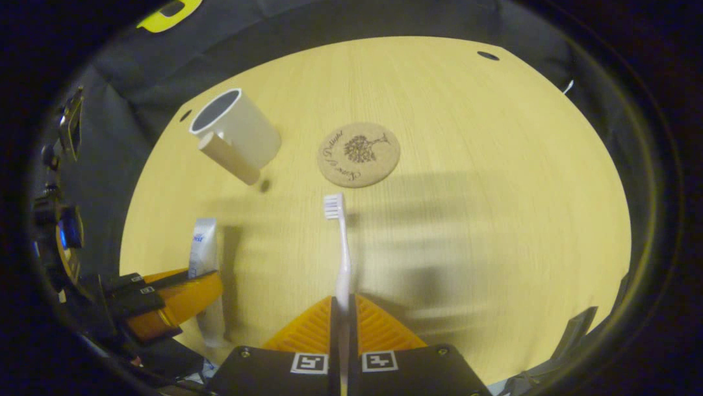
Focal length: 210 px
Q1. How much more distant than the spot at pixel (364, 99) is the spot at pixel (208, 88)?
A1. 26.7 centimeters.

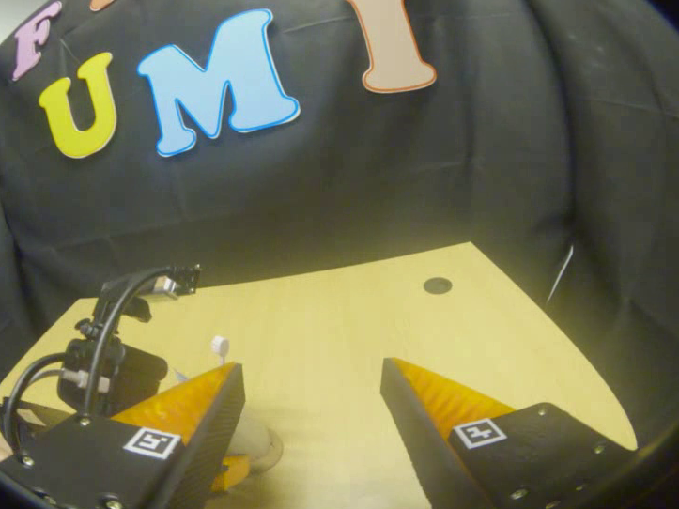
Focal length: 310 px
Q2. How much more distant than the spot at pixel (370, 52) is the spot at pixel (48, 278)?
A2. 22.6 centimeters.

